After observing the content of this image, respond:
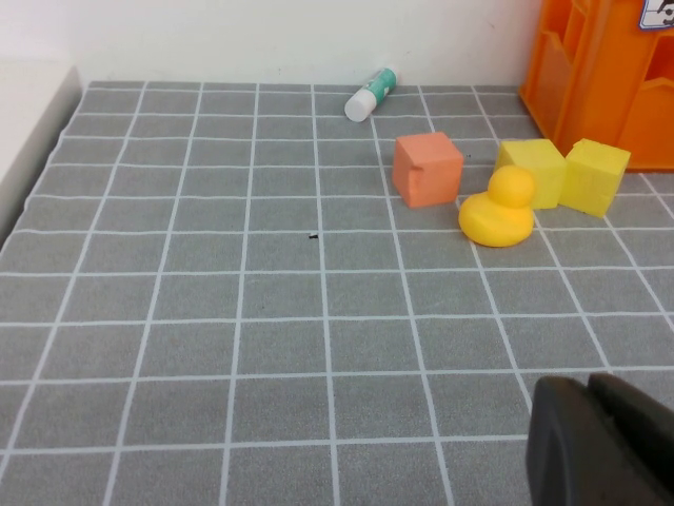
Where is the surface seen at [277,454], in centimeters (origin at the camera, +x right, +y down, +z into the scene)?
(-2.8, 9.2, 29.1)

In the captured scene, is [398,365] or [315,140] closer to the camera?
[398,365]

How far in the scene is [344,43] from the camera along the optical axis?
56.4cm

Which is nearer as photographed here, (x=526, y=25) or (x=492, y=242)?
(x=492, y=242)

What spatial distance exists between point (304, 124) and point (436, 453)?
12.55 inches

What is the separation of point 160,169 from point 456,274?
0.769 feet

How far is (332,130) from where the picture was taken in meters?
0.522

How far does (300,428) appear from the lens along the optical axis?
30.2 cm

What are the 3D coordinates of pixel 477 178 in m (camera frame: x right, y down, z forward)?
(0.104, -0.057, 0.471)

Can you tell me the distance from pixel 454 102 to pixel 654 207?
19.6 centimetres

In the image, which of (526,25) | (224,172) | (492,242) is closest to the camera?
(492,242)

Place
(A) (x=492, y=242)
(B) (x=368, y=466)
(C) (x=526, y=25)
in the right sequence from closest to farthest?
(B) (x=368, y=466) < (A) (x=492, y=242) < (C) (x=526, y=25)

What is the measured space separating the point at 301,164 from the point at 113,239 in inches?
5.90

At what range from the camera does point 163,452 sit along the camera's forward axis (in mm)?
291

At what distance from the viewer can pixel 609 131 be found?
46.0 centimetres

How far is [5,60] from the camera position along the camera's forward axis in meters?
0.566

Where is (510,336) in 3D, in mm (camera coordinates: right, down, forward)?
(95, 45, 349)

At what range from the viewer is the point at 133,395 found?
0.315 meters

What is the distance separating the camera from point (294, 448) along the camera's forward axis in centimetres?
29.4

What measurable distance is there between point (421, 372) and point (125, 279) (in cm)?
18.3

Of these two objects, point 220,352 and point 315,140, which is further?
point 315,140

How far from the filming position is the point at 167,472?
0.931 feet

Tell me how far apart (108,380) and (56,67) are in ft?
1.168
